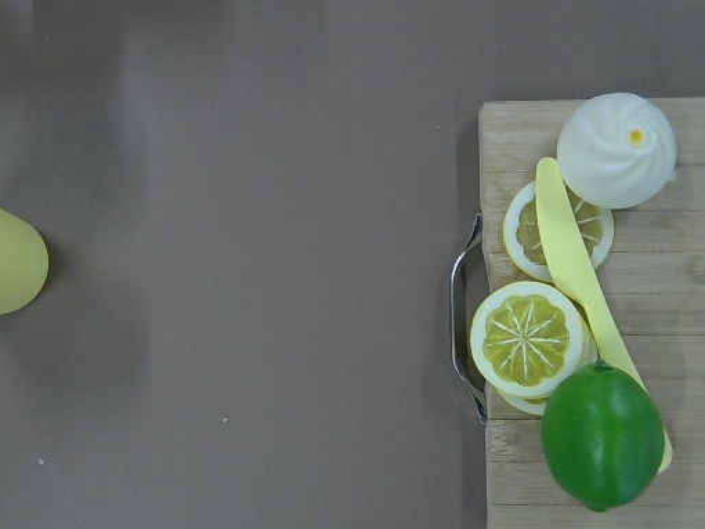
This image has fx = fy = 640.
Question: In this photo, does the surface at [419, 274] lie less than 20 cm from the point the shot was taken from? Reply YES or NO.
Answer: NO

Question: In this photo, does the surface at [673, 473] lie less than 70 cm from the point the shot was taken from? Reply YES or NO.
Answer: YES

Question: In this photo, does the surface at [483, 50] lie less than 70 cm from the point the shot was taken from? Reply YES or NO.
Answer: YES

